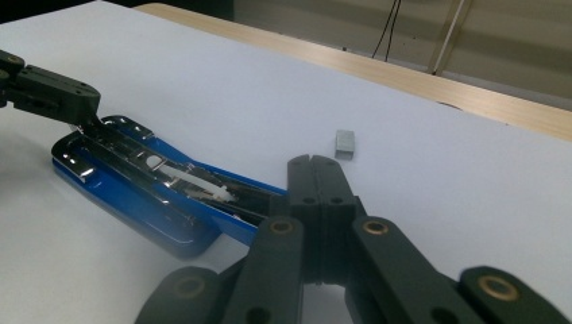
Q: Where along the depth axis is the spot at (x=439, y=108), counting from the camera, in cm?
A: Approximately 26.1 centimeters.
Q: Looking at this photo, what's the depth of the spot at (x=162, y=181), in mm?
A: I'd say 151 millimeters.
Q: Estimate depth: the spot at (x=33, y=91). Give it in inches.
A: Estimated at 6.6 inches.
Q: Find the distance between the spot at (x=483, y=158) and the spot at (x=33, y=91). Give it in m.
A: The distance is about 0.295 meters.
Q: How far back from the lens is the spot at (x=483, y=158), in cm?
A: I'd say 21.3 centimeters.
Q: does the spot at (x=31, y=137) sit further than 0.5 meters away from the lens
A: No
